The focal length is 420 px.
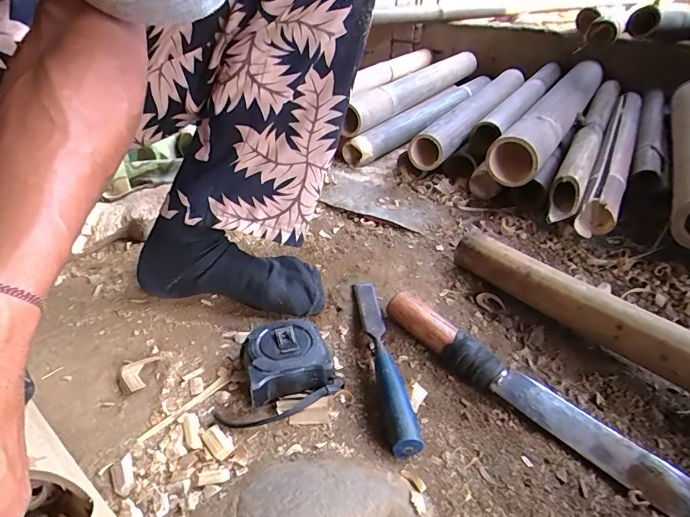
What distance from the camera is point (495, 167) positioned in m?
0.678

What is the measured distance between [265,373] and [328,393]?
6.5 centimetres

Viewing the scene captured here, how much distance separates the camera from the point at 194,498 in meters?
0.325

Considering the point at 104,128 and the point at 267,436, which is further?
the point at 267,436

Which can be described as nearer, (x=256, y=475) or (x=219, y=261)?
(x=256, y=475)

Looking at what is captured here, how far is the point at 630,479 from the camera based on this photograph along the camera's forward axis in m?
0.351

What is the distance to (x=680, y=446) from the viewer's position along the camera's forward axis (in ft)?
1.261

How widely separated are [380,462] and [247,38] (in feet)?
1.272

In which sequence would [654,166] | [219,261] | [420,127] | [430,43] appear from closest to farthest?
[219,261], [654,166], [420,127], [430,43]

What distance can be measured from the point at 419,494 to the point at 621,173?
575 millimetres

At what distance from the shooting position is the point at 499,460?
0.366 metres

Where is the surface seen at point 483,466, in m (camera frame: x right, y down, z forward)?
(0.118, 0.177, 0.360)

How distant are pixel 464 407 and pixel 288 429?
0.169 m

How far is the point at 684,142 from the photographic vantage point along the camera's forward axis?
26.84 inches

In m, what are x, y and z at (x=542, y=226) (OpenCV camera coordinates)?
(0.324, -0.053, 0.692)

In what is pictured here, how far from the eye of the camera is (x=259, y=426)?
15.10 inches

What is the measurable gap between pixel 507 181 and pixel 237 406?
1.713ft

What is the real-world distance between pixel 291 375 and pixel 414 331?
5.58 inches

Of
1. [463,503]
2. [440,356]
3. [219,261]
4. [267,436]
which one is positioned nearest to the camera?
[463,503]

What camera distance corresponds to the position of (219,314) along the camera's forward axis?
20.07 inches

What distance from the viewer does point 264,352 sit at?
41.2 centimetres

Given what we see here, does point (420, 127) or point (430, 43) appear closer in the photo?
point (420, 127)

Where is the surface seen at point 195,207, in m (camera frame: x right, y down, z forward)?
(-0.166, -0.057, 0.471)
